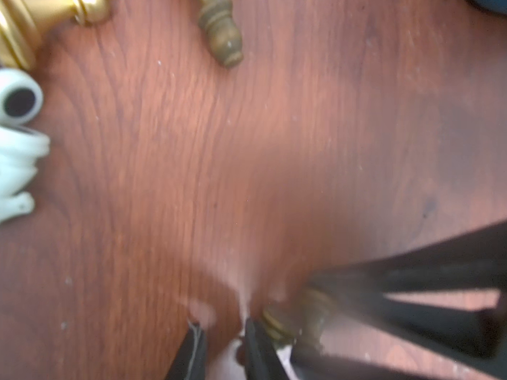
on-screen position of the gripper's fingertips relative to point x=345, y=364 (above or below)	Above
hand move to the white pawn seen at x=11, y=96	Left: 2.5 in; up: 3.1 in; forward: 0.5 in
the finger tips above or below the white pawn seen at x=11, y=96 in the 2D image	Below
